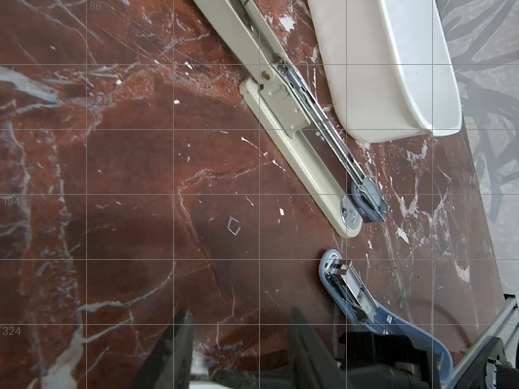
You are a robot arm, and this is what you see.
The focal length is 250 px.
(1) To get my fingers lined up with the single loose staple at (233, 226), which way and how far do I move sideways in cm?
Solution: 0.2 left
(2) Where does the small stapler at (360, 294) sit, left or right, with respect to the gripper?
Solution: right
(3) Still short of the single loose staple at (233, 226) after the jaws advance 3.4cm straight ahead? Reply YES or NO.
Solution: YES.
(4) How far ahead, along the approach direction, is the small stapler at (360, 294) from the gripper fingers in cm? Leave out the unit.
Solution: 6.9
